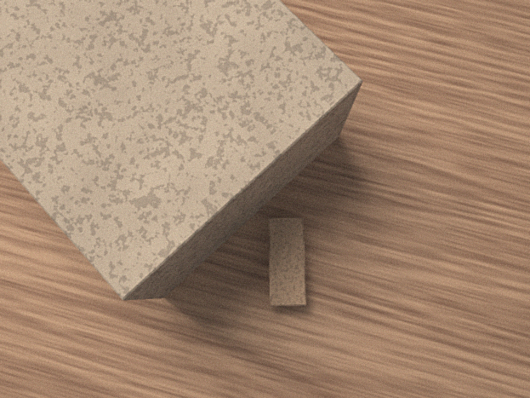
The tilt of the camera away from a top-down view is 11°.
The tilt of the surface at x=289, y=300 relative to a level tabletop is 2°.
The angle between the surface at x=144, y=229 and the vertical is 90°.
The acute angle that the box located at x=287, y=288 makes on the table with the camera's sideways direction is 89°.
